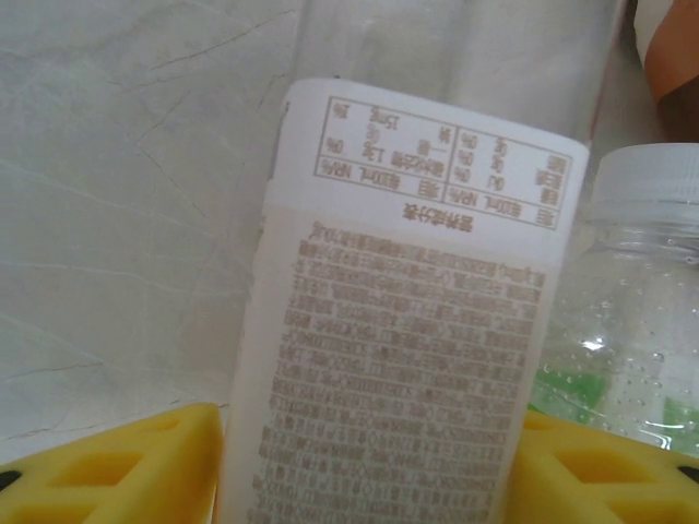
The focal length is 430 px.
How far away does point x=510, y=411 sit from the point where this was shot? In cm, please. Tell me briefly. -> 6.1 centimeters or so.
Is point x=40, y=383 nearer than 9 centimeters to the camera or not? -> no
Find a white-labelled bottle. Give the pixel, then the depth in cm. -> x=404, y=360, 6.0 centimeters
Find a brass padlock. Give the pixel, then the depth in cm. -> I'd need a view that shows the brass padlock, and this one doesn't.
